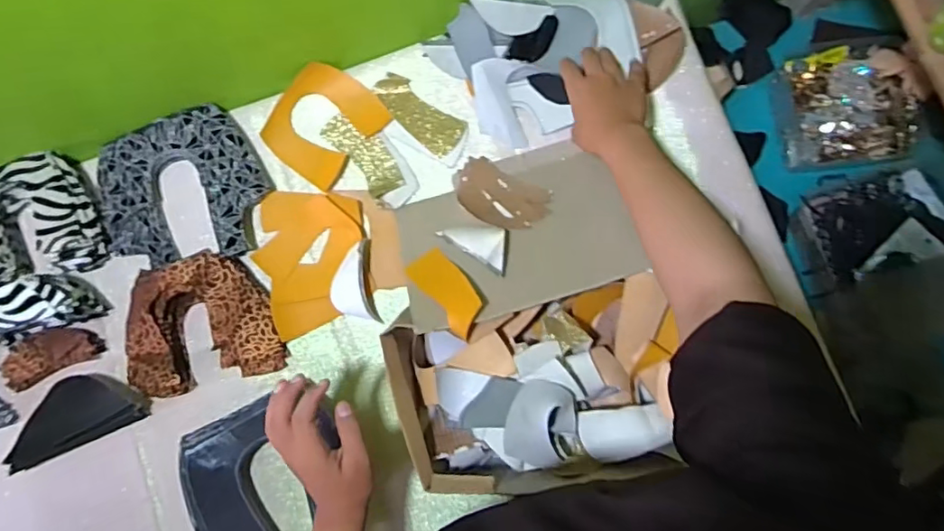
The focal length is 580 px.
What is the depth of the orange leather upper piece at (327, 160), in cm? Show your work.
Edges: (359, 81), (286, 165)
Physical span ≈ 13.3 cm
Apparent span = √((359 - 286)² + (165 - 81)²) = 111 px
Depth = focal length × physical span / apparent span = 580 × 13.3 / 111 = 69.5 cm
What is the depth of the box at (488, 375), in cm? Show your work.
Edges: (390, 391), (677, 342)
Physical span ≈ 29.9 cm
Apparent span = √((677 - 390)² + (391 - 342)²) = 291 px
Depth = focal length × physical span / apparent span = 580 × 29.9 / 291 = 59.6 cm
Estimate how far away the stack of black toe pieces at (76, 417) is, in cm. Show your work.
Edges: (3, 464), (149, 399)
Physical span ≈ 18.0 cm
Apparent span = √((149 - 3)² + (464 - 399)²) = 160 px
Depth = focal length × physical span / apparent span = 580 × 18.0 / 160 = 65.2 cm
